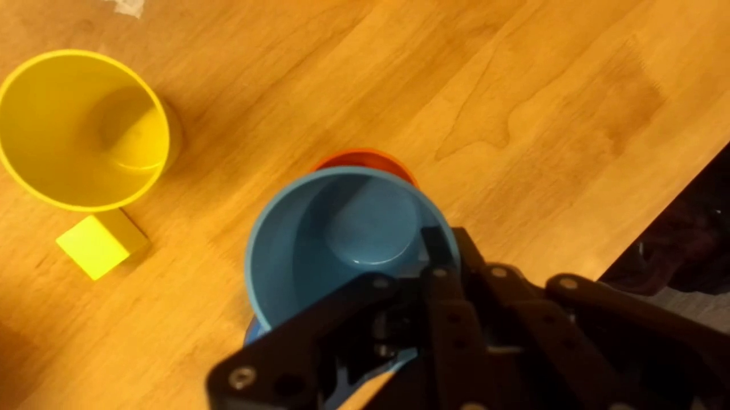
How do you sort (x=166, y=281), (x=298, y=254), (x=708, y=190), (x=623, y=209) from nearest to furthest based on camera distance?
(x=298, y=254), (x=166, y=281), (x=623, y=209), (x=708, y=190)

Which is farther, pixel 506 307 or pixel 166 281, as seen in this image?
pixel 166 281

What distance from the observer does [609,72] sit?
0.34 meters

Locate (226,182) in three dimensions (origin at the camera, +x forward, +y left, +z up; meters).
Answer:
(0.301, 0.101, 0.018)

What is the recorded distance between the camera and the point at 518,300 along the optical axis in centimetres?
10.7

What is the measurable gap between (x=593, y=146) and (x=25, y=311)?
0.45 meters

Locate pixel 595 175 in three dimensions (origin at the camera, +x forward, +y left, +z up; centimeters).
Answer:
(35.8, -19.6, 2.7)

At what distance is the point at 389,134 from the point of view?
31.8 centimetres

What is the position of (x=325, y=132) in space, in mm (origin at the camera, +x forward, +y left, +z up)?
(309, 30, 55)

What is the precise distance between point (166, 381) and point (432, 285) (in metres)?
0.28

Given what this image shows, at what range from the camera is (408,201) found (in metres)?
0.21

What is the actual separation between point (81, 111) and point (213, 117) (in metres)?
0.08

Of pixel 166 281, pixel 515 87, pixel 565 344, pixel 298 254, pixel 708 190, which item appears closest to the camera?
pixel 565 344

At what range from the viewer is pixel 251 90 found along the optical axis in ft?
0.96

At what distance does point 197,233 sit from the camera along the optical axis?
30.3 cm

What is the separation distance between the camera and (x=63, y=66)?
0.679ft

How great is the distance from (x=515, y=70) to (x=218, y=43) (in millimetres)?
223

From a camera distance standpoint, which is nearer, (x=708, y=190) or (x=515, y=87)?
(x=515, y=87)

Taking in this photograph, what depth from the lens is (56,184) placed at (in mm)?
219

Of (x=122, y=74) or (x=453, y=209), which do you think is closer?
(x=122, y=74)

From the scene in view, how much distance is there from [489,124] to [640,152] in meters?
0.14

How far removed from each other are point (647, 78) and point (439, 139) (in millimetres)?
190

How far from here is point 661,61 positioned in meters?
0.35
